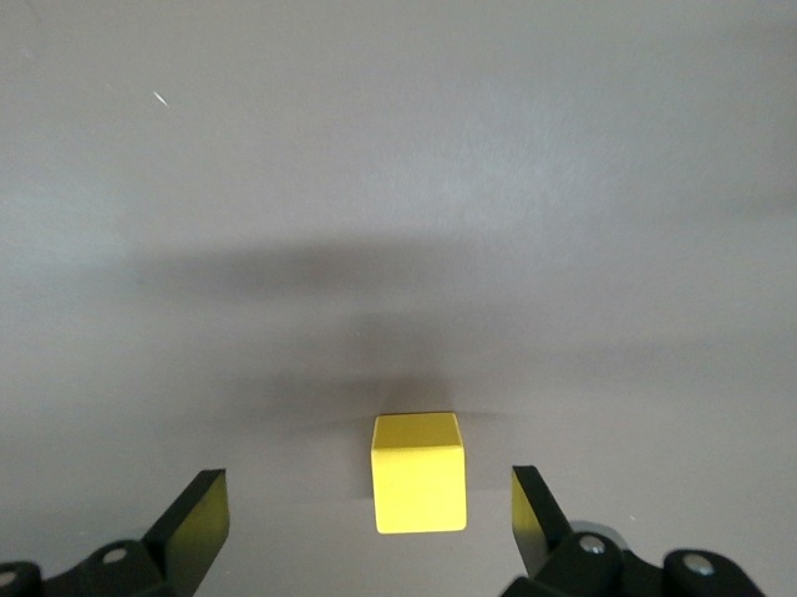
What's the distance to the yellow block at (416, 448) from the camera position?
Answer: 24.7 centimetres
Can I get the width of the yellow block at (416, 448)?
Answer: 4.7 centimetres
